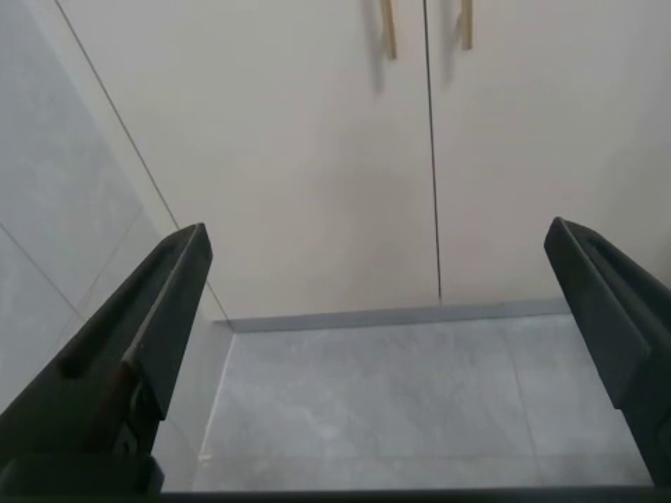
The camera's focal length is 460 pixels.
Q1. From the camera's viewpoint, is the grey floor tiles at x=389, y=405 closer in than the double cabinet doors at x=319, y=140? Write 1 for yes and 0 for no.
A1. 0

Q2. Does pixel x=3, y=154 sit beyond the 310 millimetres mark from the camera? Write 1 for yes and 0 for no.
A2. 1

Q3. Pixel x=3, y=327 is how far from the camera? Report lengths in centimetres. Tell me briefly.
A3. Pixel x=3, y=327 is at a depth of 45.0 centimetres.

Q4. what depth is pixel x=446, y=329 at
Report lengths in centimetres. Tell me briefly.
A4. The camera is separated from pixel x=446, y=329 by 88.6 centimetres.

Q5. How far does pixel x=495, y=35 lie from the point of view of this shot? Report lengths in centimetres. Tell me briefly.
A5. Pixel x=495, y=35 sits 49.7 centimetres from the camera.

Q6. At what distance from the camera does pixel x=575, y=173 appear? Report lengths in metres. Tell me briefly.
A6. Looking through the camera, pixel x=575, y=173 is about 0.609 metres away.

